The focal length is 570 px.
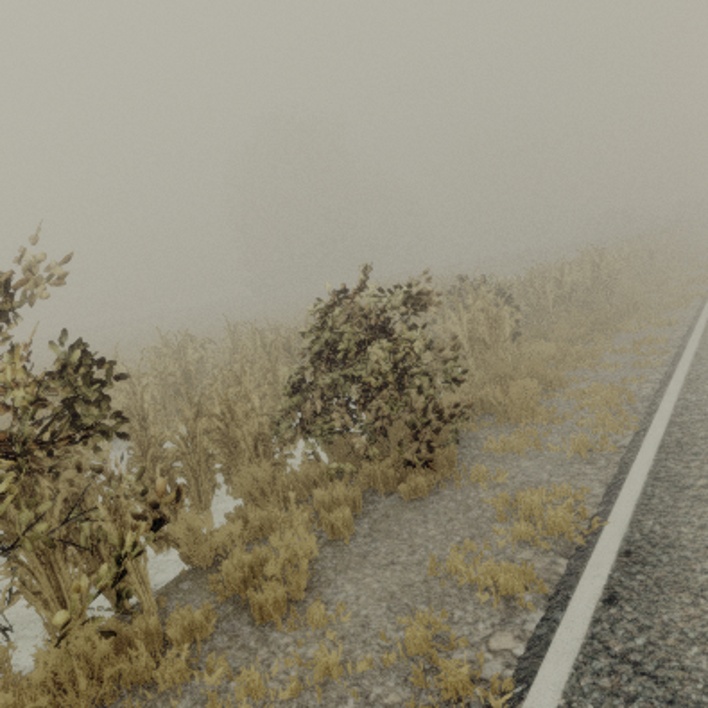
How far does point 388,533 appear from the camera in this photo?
19.6 feet

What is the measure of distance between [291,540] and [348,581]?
2.33 ft

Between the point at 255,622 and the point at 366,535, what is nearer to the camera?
the point at 255,622

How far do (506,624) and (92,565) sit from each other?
3791mm

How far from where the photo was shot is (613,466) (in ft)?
22.7

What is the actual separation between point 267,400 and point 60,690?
6178mm

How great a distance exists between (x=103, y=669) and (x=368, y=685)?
196cm

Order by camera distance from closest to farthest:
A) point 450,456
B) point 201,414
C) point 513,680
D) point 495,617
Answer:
point 513,680
point 495,617
point 450,456
point 201,414

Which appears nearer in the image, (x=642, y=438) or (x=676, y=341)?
(x=642, y=438)

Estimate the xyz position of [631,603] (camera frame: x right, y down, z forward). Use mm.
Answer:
(1817, 1671, 4258)

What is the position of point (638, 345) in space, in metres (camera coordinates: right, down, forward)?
(5.80, -0.21, 13.06)

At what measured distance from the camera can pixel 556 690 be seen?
3.54 meters

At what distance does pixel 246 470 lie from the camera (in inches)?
269

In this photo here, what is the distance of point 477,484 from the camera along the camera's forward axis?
6945mm

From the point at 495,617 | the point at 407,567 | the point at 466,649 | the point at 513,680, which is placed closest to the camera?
the point at 513,680

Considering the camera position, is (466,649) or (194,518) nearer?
(466,649)

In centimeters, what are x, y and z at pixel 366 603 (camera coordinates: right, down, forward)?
(6, 203, 482)

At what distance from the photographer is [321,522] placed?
20.7 ft

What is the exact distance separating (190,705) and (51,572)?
1.73m

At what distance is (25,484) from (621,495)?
549 cm

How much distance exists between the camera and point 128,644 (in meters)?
4.28

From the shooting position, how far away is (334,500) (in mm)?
6541
